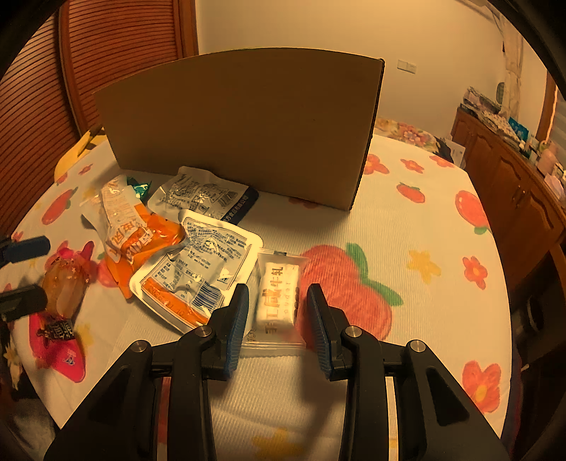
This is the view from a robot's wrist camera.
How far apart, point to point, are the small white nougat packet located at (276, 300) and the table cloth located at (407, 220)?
13.8 cm.

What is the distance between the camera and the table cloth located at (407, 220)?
17.0 cm.

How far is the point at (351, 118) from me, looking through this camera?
11.6 cm.

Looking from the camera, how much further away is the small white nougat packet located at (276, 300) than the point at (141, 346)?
4.8 cm.

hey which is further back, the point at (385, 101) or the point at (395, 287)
The point at (385, 101).

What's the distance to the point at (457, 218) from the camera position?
17.3 cm.

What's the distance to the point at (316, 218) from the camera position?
17.1 cm.

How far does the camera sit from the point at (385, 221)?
16.9 cm.

